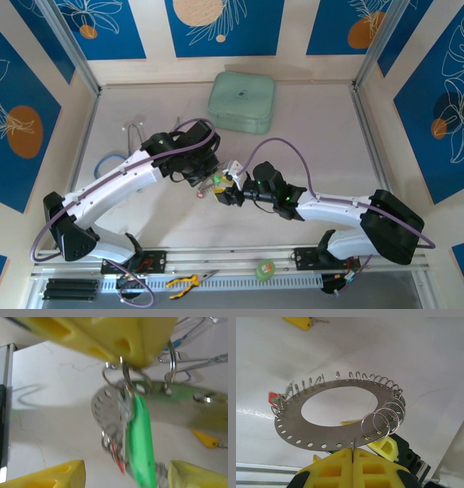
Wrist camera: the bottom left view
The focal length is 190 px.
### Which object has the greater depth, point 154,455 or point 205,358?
Point 205,358

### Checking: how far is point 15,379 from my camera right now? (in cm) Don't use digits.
Forty-four centimetres

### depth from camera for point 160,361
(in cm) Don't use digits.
Thirty-eight centimetres

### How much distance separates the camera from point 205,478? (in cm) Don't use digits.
Seven centimetres

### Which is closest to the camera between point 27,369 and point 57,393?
Point 57,393

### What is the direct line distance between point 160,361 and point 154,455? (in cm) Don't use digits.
Twenty-one centimetres

